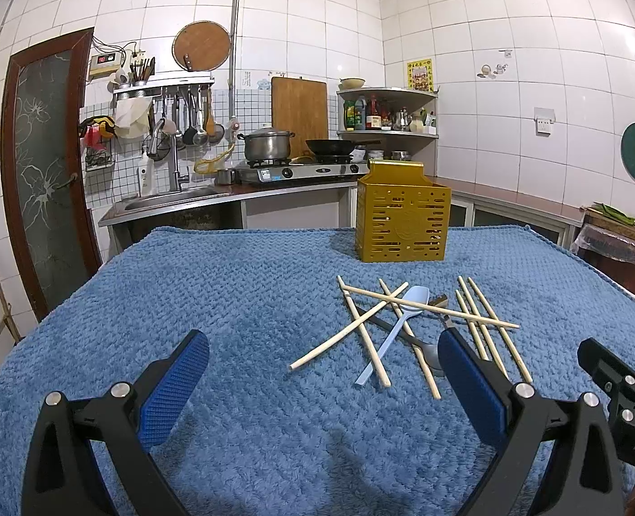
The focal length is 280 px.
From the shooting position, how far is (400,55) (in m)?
1.791

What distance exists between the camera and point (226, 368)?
0.763 feet

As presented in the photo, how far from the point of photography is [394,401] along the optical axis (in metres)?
0.196

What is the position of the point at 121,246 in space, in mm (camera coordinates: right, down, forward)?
(-796, -43, 925)

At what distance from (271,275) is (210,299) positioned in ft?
0.337

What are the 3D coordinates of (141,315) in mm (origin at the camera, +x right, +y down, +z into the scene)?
(-221, 73, 294)

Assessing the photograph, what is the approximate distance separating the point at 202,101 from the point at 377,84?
1.469 metres

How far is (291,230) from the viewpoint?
61.0 centimetres

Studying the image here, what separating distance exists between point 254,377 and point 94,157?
1441 mm

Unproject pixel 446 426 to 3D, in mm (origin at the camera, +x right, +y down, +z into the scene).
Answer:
(97, 127, 166)

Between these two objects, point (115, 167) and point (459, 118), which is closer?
point (115, 167)

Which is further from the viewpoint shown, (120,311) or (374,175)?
(374,175)

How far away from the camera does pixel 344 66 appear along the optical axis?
5.838ft

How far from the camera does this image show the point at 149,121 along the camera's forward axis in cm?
119.5

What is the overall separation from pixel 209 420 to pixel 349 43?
7.959 feet

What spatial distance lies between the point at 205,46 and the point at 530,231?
6.016 feet

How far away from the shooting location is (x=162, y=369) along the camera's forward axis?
76 mm

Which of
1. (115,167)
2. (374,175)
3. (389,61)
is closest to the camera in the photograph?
(374,175)

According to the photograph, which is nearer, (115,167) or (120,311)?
(120,311)

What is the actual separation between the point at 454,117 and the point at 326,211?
1.198 meters

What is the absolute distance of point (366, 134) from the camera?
1.963m

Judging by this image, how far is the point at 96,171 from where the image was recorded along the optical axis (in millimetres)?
1135

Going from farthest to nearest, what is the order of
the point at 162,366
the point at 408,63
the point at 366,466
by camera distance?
1. the point at 408,63
2. the point at 366,466
3. the point at 162,366
